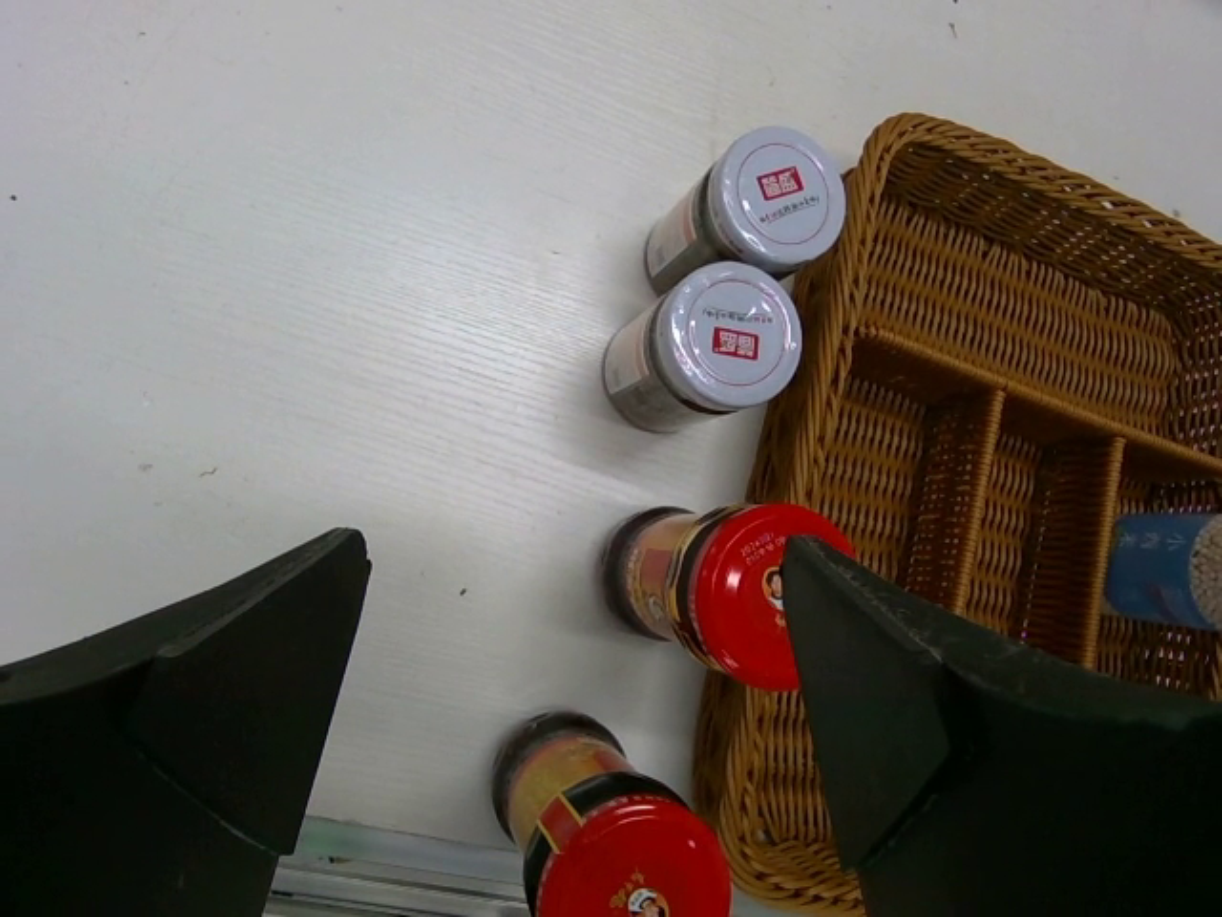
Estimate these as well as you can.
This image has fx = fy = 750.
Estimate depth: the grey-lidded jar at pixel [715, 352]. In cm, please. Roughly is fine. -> 30
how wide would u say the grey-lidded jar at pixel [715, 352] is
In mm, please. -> 55
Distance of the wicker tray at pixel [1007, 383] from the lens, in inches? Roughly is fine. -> 15
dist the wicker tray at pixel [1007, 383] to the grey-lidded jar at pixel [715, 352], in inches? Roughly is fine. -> 7
